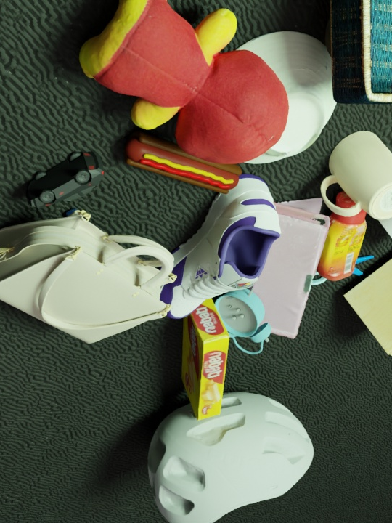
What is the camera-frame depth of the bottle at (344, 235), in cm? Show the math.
Opposite edges: (350, 197), (329, 280)
Actual span parallel to the image plane ≈ 12.6 cm
Span in pixels = √((350 - 329)² + (280 - 197)²) = 86 px
Focal length ≈ 670 px
Depth = focal length × actual span / span in pixels = 670 × 12.6 / 86 = 98.2 cm
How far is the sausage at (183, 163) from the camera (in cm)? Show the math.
Opposite edges: (126, 145), (237, 183)
Actual span parallel to the image plane ≈ 14.0 cm
Span in pixels = √((237 - 126)² + (183 - 145)²) = 117 px
Depth = focal length × actual span / span in pixels = 670 × 14.0 / 117 = 80.2 cm
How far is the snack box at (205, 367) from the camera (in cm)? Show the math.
Opposite edges: (207, 299), (203, 418)
Actual span parallel to the image plane ≈ 18.3 cm
Span in pixels = √((207 - 203)² + (418 - 299)²) = 119 px
Depth = focal length × actual span / span in pixels = 670 × 18.3 / 119 = 103.0 cm
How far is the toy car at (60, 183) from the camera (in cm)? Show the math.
Opposite edges: (27, 199), (98, 163)
Actual span parallel to the image plane ≈ 8.9 cm
Span in pixels = √((98 - 27)² + (199 - 163)²) = 80 px
Depth = focal length × actual span / span in pixels = 670 × 8.9 / 80 = 74.5 cm
